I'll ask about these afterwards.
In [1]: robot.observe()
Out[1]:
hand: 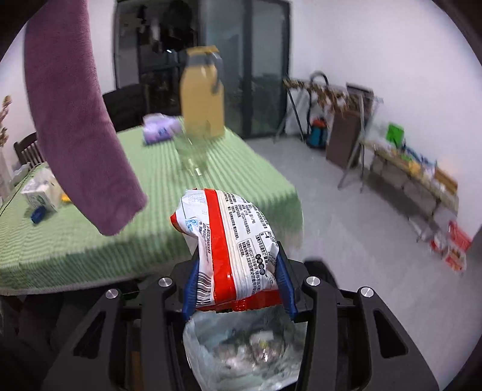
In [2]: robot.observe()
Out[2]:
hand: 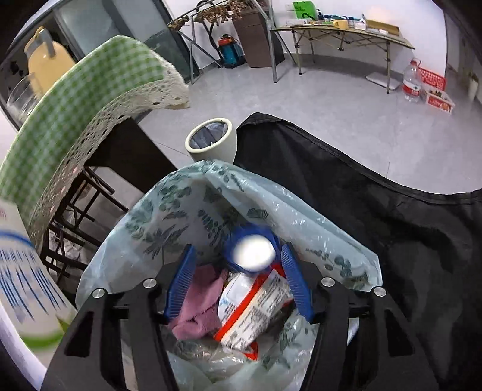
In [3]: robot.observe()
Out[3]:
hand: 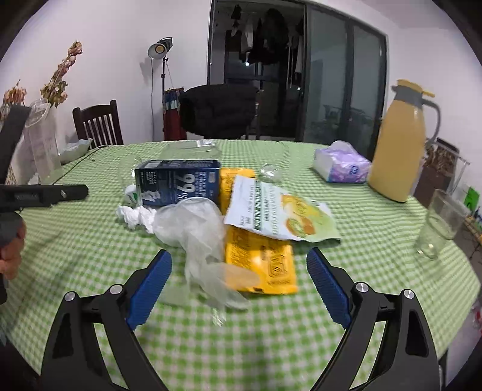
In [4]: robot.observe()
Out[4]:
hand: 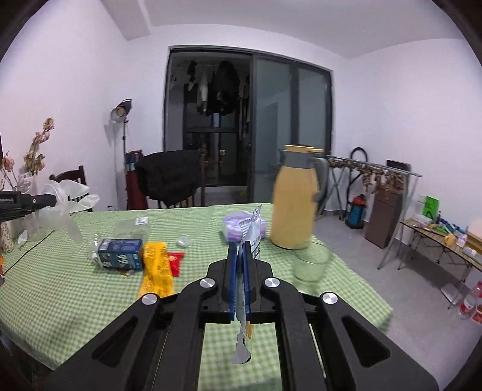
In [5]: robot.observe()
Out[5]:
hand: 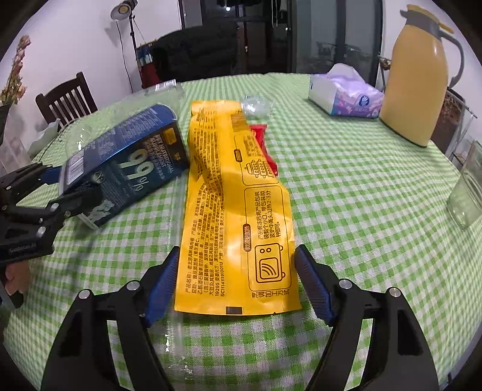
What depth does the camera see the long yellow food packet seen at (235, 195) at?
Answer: 139 mm
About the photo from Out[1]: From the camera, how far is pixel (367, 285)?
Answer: 853 mm
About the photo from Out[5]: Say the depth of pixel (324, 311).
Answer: 64 mm
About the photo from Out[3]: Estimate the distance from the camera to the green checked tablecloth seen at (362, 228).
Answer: 261 mm
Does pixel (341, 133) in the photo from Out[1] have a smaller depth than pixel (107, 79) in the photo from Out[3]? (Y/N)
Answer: N
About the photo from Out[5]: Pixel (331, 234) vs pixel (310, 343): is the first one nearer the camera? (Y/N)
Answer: N
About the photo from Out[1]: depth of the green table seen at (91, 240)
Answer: 226 mm
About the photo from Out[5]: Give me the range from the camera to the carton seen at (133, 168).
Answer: 143 mm
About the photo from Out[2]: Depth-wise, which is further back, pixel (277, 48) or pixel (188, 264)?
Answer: pixel (277, 48)
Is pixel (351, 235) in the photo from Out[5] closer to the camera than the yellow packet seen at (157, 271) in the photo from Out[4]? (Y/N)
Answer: Y
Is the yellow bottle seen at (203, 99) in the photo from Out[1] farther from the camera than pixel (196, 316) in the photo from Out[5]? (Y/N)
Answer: Y
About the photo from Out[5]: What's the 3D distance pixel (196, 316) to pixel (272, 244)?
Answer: 71 mm
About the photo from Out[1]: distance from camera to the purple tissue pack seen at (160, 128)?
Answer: 544 mm
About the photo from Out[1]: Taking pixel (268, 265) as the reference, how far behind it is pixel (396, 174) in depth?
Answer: 1323 mm
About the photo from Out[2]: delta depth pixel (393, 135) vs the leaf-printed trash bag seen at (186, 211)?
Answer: 538 mm
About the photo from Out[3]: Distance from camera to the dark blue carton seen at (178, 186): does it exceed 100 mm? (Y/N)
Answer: Y
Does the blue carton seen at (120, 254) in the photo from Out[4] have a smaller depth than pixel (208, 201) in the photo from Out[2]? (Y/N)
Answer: N
